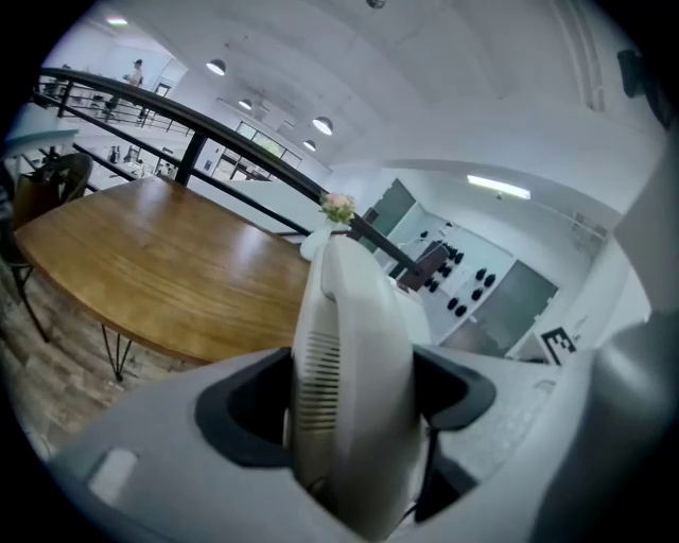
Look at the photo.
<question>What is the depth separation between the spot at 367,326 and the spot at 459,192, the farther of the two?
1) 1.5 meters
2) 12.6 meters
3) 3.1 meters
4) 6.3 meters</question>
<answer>3</answer>
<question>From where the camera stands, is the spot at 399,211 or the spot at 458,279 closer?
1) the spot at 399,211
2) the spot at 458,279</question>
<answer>2</answer>
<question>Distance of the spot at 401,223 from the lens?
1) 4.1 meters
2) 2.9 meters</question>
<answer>1</answer>
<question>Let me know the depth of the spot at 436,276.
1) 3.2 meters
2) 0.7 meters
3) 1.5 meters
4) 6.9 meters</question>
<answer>1</answer>
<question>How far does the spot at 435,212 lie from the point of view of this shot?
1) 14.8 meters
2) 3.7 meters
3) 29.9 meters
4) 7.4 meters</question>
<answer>2</answer>
